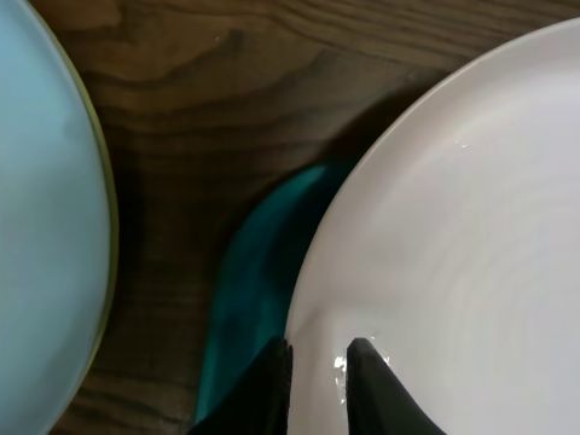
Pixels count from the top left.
What's the distance from my viewpoint to the white plate at (511, 243), in m?
0.115
If I drew a straight line from the surface at (179, 82) to the surface at (174, 286), how long would it be, in m?
0.067
Depth of the tray at (251, 278) from the viewer, in m?
0.128
